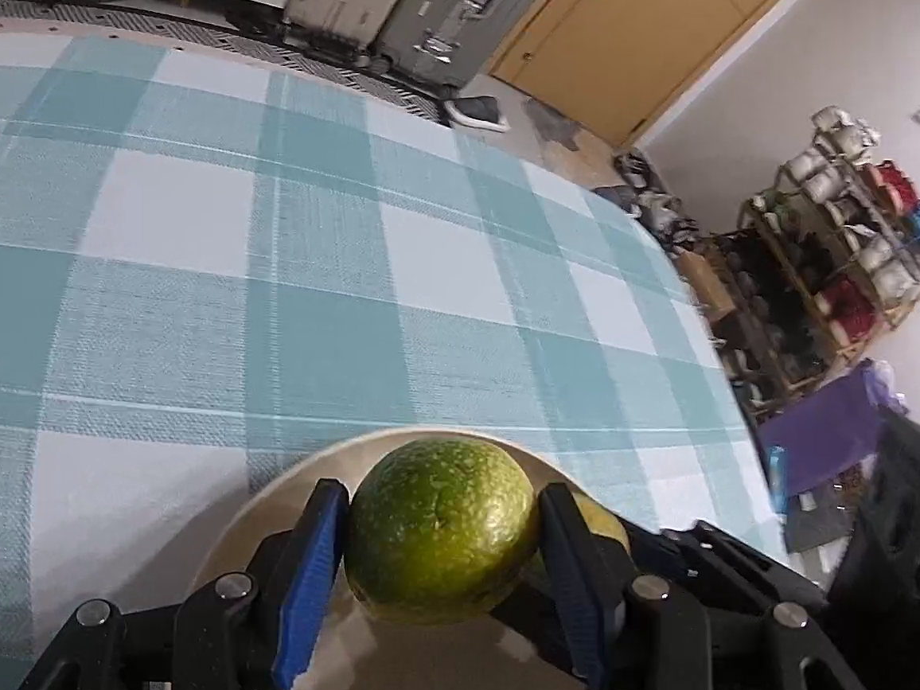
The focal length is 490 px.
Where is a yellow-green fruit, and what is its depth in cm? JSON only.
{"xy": [444, 532], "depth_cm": 9.5}
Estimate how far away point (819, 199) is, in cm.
132.1
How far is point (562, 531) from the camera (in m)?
0.09
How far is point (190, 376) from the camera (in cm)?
17.7
